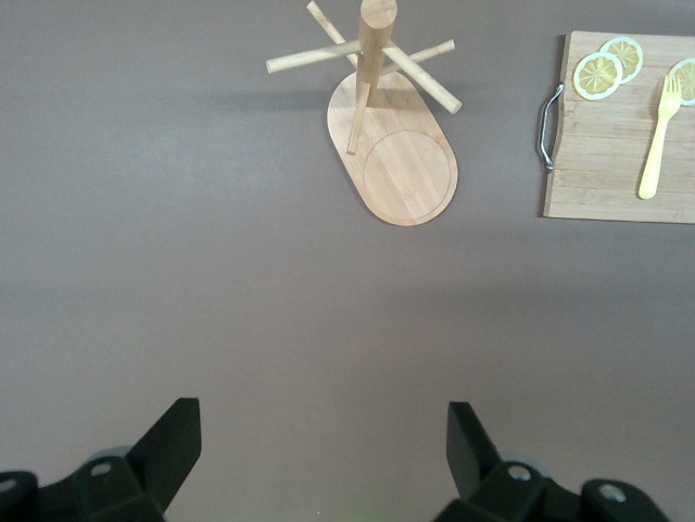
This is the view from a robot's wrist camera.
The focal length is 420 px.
[request] camera to the surface at (342, 257) distance pls
[reply] Approximately 0.606 m
[request] For the log: distance between the surface at (342, 257) and the surface at (454, 76)?
[reply] Approximately 0.289 m
[request] The surface at (333, 218) is how far from the camera?
[reply] Approximately 0.596 m
[request] How far away does the surface at (109, 308) sit from the point where this was shot?
[reply] Approximately 0.616 m
[request] Find the depth of the surface at (613, 66).
[reply] Approximately 0.543 m
